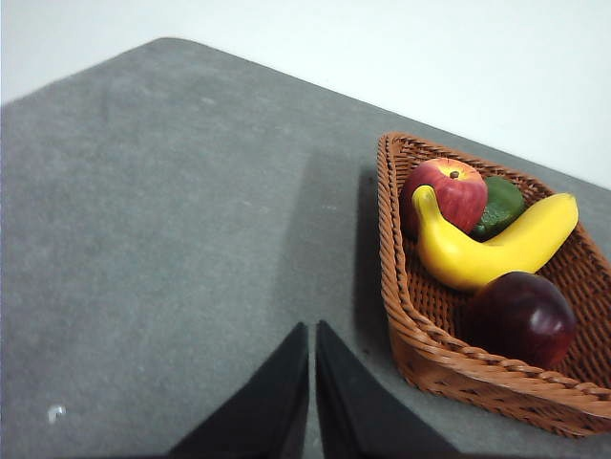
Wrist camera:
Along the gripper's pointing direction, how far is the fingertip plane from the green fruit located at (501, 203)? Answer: 10.5 in
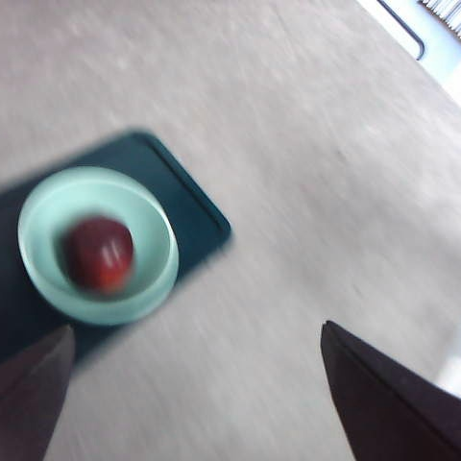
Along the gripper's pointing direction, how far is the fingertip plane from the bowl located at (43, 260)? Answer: 8.9 in
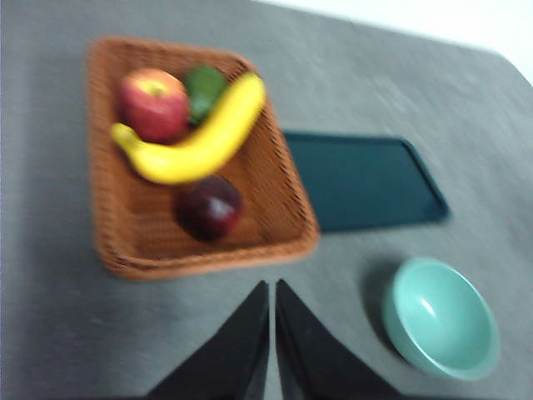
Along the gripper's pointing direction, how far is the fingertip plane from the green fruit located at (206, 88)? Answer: 13.2 in
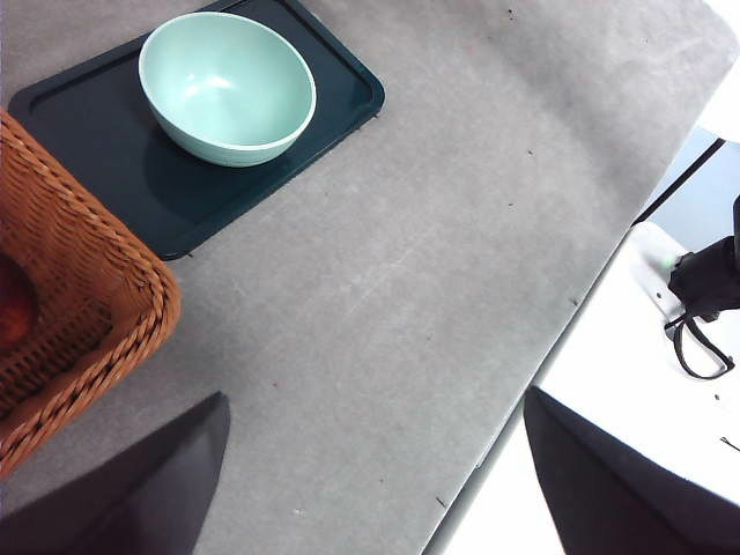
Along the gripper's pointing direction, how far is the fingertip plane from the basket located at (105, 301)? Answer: 7.6 in
